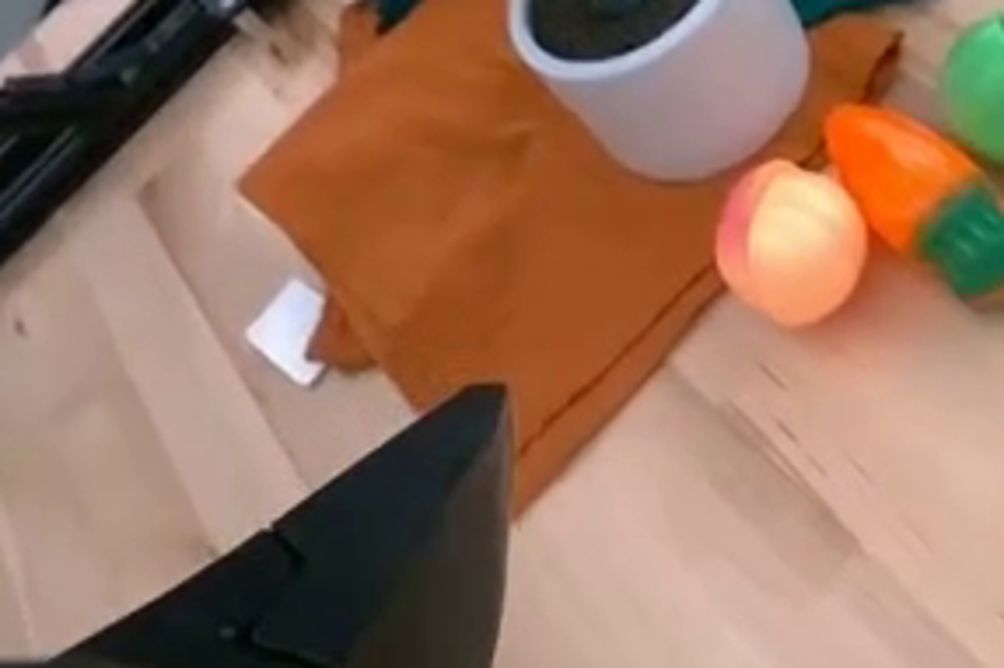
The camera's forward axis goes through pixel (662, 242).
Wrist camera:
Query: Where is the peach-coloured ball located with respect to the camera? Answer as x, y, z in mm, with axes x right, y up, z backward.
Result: (44, 4, -365)
